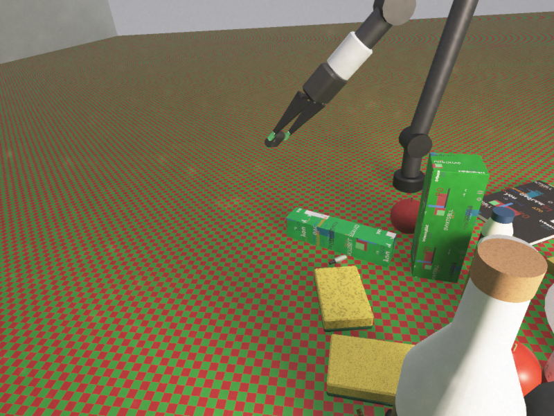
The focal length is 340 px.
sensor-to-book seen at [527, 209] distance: 702 mm
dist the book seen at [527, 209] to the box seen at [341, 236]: 405 mm
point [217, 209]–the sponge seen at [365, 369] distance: 490 mm
